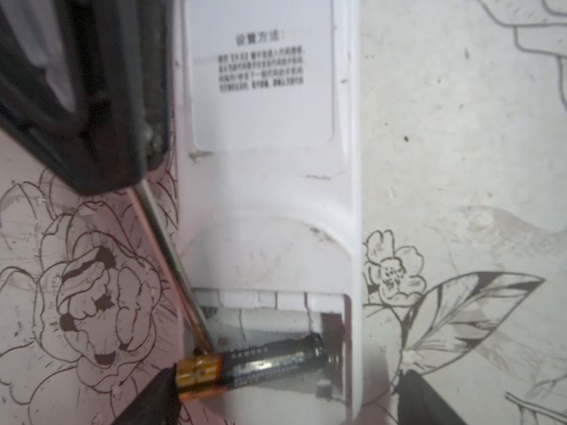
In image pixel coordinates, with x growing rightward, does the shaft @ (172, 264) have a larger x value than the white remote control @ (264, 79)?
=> no
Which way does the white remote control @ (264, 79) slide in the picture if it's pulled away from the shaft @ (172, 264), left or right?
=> right
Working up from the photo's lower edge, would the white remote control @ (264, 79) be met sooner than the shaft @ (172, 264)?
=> no
